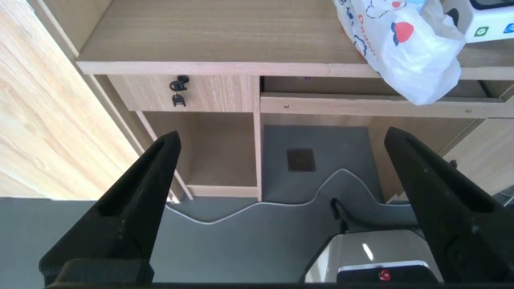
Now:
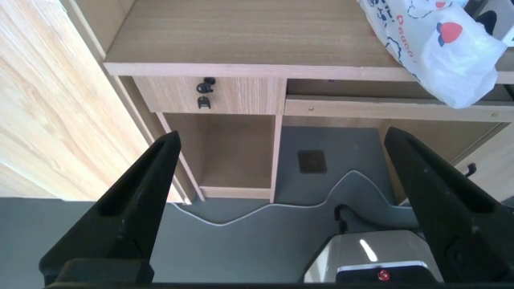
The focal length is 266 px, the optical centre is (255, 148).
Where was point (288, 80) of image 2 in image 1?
[261, 78]
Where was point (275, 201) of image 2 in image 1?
[264, 200]
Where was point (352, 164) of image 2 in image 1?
[341, 163]
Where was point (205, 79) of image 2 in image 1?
[178, 77]
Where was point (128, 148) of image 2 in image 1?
[110, 147]
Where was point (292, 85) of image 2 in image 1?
[268, 82]
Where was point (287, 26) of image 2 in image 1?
[260, 25]
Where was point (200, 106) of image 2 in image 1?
[175, 104]
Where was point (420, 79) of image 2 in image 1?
[383, 77]
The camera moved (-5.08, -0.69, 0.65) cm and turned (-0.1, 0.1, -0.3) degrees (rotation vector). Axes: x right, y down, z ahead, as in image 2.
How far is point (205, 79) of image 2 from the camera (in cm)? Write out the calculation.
Match in image 1: (178, 77)
Lens distortion: small
Without the rotation = (178, 77) rotated by (0.1, -0.1, 0.3) degrees = (178, 76)
Parallax in x = 178 − 205 = -27 px
Pixels from centre = 178 − 255 = -77 px
Depth = (focal length × move right − pixels from centre × move ahead) / parallax = (266 × (-5.08) − (-77) × 0.65) / (-27) = (-1351.28 − (-50.05)) / (-27) = -1301.23 / (-27) = 48.2 cm
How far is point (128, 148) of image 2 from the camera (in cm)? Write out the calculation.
Match in image 1: (110, 147)
Lens distortion: small
Without the rotation = (110, 147) rotated by (0.1, -0.1, 0.3) degrees = (109, 146)
Parallax in x = 109 − 128 = -19 px
Pixels from centre = 109 − 255 = -146 px
Depth = (focal length × move right − pixels from centre × move ahead) / parallax = (266 × (-5.08) − (-146) × 0.65) / (-19) = (-1351.28 − (-94.9)) / (-19) = -1256.38 / (-19) = 66.1 cm
